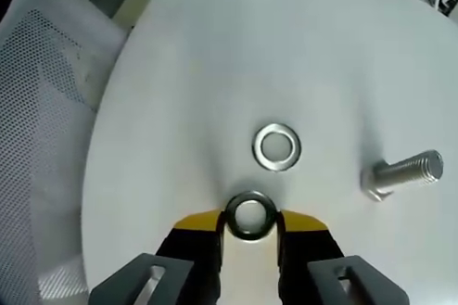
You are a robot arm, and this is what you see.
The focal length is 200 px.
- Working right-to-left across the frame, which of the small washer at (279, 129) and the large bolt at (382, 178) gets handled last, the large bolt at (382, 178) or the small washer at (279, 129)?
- the small washer
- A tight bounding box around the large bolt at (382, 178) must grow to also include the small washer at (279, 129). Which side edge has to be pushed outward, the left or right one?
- left
